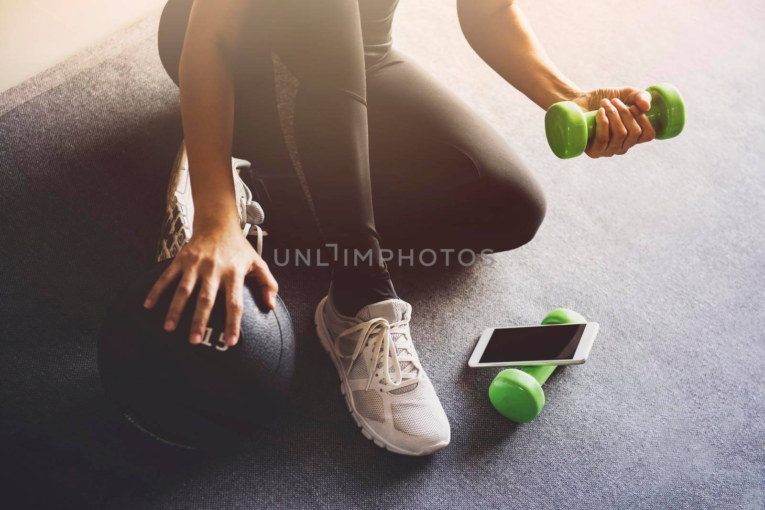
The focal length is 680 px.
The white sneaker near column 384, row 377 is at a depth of 84.4cm.
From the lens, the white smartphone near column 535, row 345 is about 91.9cm away.
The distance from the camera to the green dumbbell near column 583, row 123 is 75.3cm.
